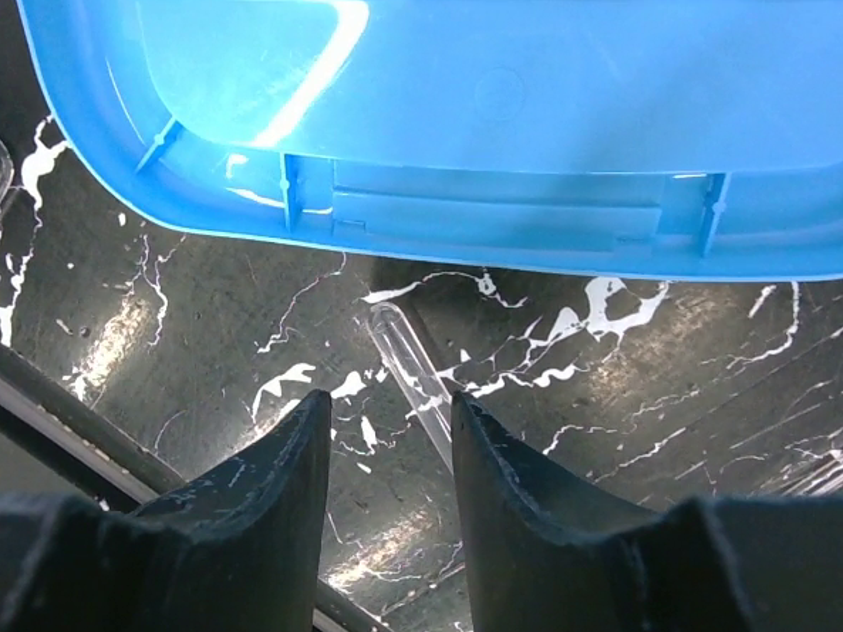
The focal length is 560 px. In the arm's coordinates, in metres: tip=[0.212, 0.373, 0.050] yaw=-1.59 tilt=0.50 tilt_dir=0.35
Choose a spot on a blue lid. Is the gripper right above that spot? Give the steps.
Blue lid: pixel (641, 133)
Where the gripper would land: (416, 349)
Offset right in the image ~ 0.058 m
Offset up in the image ~ 0.069 m
Image right, in the arm's axes = (cos(yaw), sin(yaw)) = (cos(-1.59), sin(-1.59)) = (-0.019, -1.000)
Image up, in the arm's axes = (-sin(yaw), cos(yaw)) = (1.000, -0.019)
Move = offset right * image right + offset up * image up = 0.058 * (-0.019, -1.000) + 0.069 * (1.000, -0.019) = (0.068, -0.059) m
New position = tip + move = (0.212, 0.373) + (0.068, -0.059) = (0.280, 0.314) m
Length of the move = sqrt(0.068**2 + (-0.059)**2) = 0.090 m
Lined up (within 0.02 m)? 0.090 >= 0.02, so no
